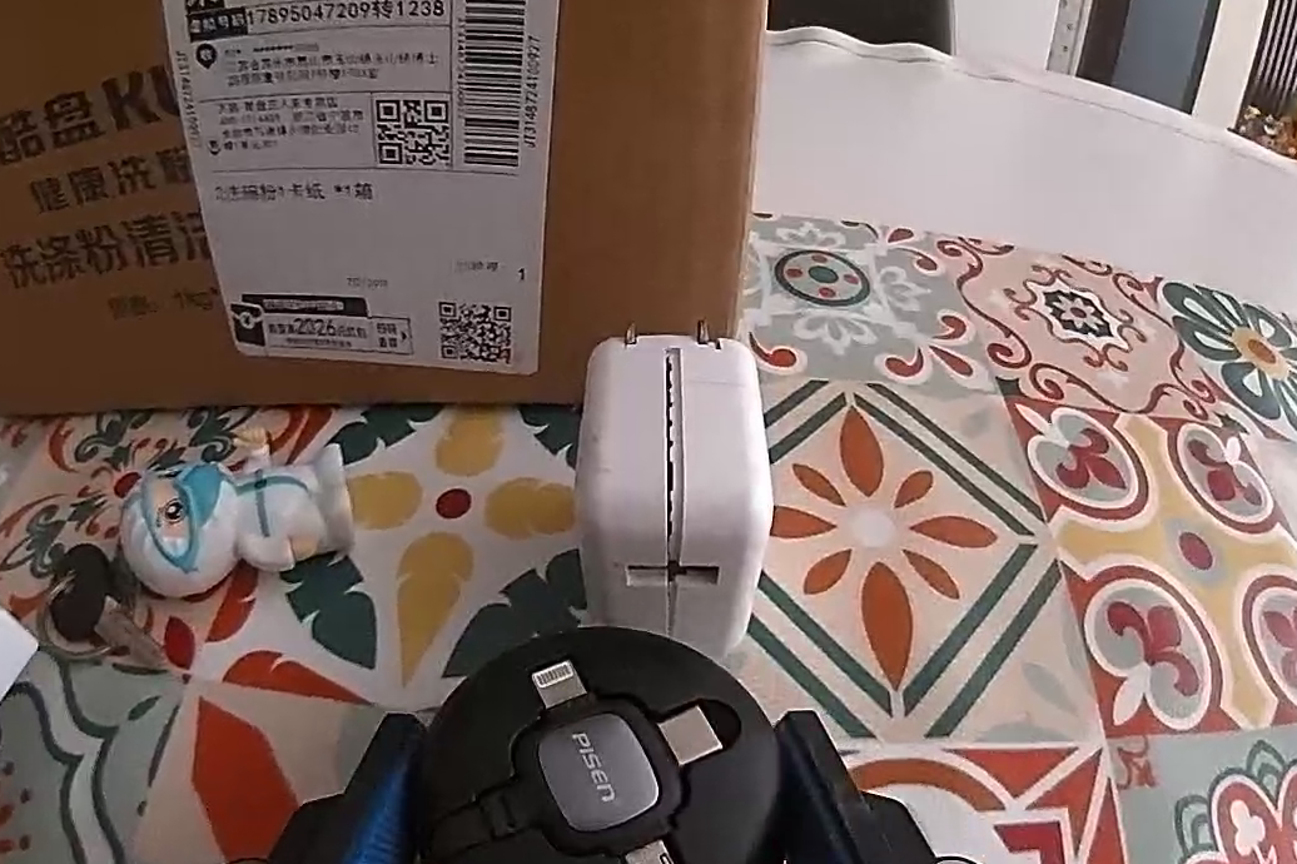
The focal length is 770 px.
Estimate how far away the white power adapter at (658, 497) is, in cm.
11.3
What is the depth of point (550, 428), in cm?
18.2
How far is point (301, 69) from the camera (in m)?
0.11
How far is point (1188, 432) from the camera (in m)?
0.18
